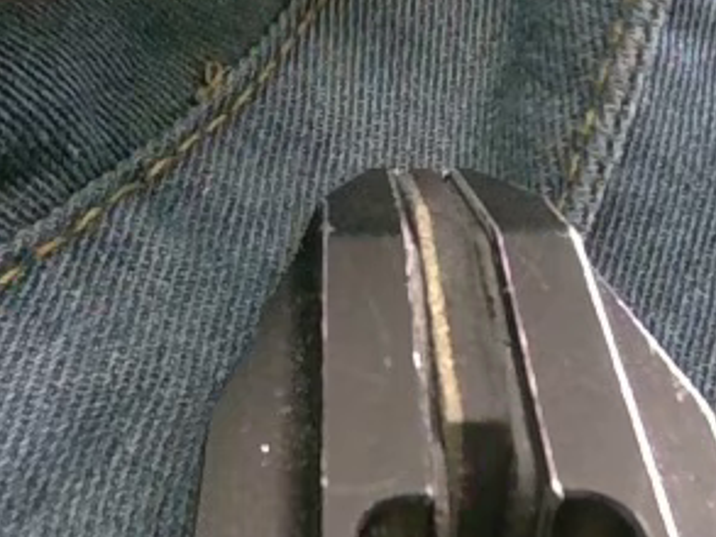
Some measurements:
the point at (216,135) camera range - 9.9 centimetres
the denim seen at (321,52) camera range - 10.7 centimetres
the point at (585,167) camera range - 9.8 centimetres
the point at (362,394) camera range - 6.3 centimetres
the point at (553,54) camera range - 10.4 centimetres
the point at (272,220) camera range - 9.7 centimetres
